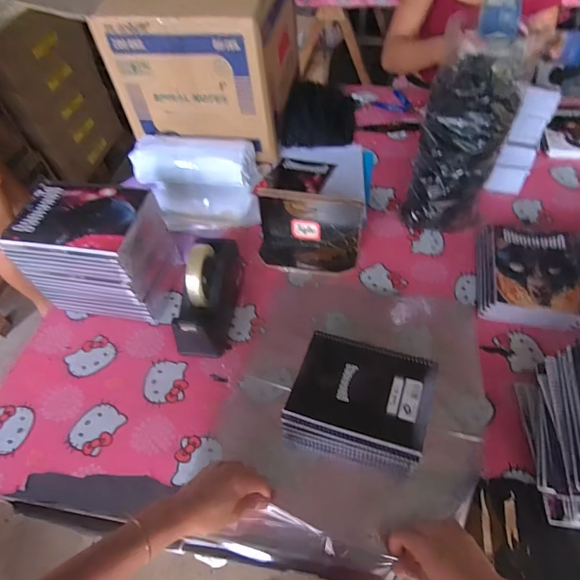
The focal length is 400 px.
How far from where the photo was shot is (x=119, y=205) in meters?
0.696

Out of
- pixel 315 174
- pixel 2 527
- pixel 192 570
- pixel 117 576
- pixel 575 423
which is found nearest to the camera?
pixel 117 576

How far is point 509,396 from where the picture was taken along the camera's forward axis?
613 millimetres

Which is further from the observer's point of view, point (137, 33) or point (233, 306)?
point (137, 33)

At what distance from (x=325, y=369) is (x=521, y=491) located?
32.1 centimetres

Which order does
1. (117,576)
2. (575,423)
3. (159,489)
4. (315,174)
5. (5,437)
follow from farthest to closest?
(315,174) > (5,437) > (159,489) > (575,423) > (117,576)

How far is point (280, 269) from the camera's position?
0.828 m

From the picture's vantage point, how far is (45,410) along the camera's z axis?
2.168 ft

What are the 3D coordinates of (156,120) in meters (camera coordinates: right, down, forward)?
(-0.314, -0.391, 1.035)

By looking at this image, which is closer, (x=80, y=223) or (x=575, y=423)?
(x=575, y=423)

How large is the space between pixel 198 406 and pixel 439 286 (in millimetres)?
495

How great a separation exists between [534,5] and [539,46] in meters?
0.326

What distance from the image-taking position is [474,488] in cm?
53.0

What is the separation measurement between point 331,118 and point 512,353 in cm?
74.6

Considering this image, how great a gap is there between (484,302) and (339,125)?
24.85 inches

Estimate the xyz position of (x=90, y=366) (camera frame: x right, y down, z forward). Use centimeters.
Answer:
(-34.9, 14.0, 71.4)

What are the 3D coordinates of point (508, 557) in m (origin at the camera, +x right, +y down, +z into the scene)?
(0.288, 0.352, 0.479)

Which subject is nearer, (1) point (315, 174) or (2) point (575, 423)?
(2) point (575, 423)

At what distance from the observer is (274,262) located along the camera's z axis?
2.756 feet

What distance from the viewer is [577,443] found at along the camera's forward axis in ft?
1.528

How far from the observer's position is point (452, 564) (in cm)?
39.4

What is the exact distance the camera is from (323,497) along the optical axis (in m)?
0.563

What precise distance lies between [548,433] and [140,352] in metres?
0.657
